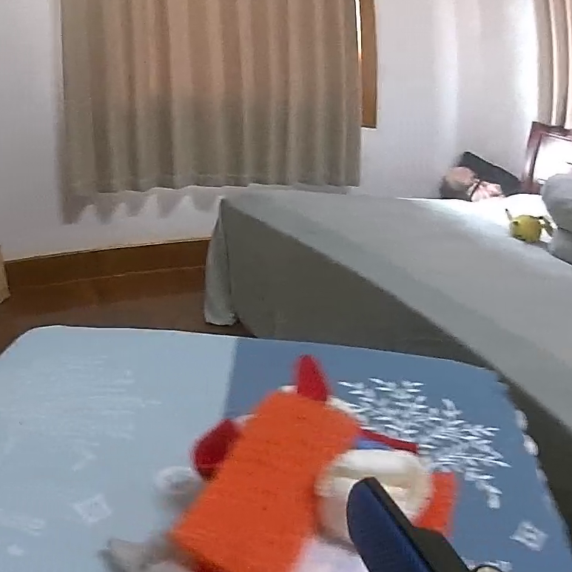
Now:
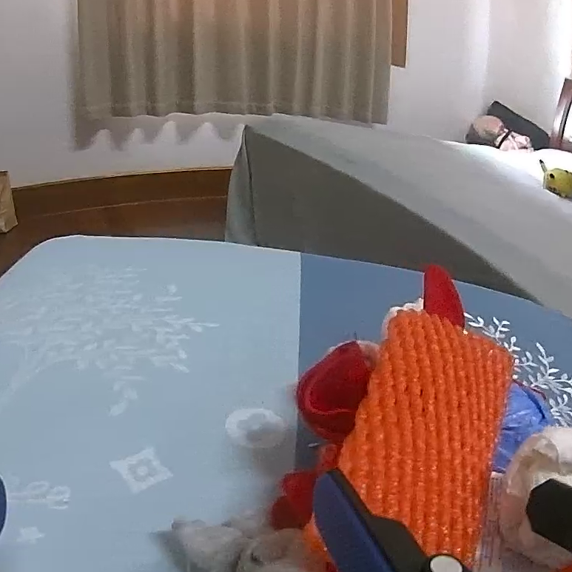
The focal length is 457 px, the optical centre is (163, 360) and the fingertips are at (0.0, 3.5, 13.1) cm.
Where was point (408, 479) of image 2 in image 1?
[248, 506]
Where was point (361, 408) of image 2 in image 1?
[223, 462]
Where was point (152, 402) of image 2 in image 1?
[104, 462]
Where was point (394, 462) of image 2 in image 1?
[240, 495]
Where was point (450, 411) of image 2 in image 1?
[291, 462]
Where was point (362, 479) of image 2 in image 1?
[213, 505]
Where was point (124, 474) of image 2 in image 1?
[81, 512]
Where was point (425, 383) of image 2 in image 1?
[275, 444]
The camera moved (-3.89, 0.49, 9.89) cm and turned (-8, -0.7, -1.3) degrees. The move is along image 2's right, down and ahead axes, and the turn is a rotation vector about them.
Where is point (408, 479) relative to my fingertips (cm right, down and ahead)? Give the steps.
Same point in image 1: (248, 506)
Lens distortion: too large to triangulate
Estimated depth ≈ 13.8 cm
Right of the camera ≈ 8.5 cm
Down from the camera ≈ 4.1 cm
From the fingertips = (right, down, depth) - fingertips = (8.5, 4.1, 13.8) - (0.0, 3.5, 13.1) = (8.5, 0.6, 0.7) cm
Between the fingers? no
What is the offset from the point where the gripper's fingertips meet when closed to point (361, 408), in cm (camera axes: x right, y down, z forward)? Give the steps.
Same point in image 1: (223, 462)
Lens distortion: too large to triangulate
Estimated depth ≈ 16.3 cm
Right of the camera ≈ 7.6 cm
Down from the camera ≈ 1.9 cm
From the fingertips = (right, down, depth) - fingertips = (7.6, 1.9, 16.3) - (0.0, 3.5, 13.1) = (7.6, -1.6, 3.2) cm
Between the fingers? no
